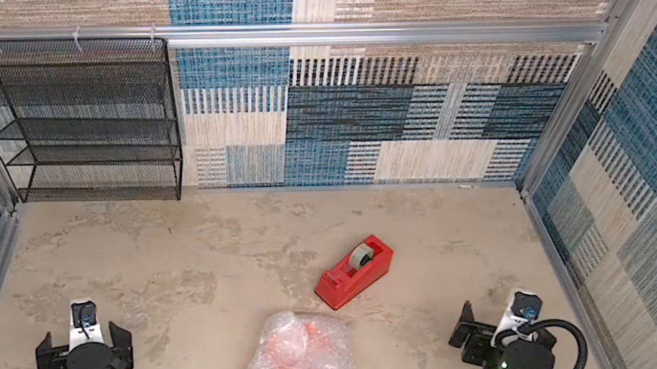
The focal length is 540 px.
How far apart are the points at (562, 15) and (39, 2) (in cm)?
90.8
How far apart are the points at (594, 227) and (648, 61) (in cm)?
30.7
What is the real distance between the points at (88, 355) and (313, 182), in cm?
73.0
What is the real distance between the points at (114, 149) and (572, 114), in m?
0.945
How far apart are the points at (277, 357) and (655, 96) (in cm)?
74.1
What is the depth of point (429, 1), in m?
0.932
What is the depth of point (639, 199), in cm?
91.8
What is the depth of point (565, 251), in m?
1.140
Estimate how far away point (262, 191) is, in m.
1.255
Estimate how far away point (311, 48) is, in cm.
101.2
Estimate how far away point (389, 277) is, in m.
1.072
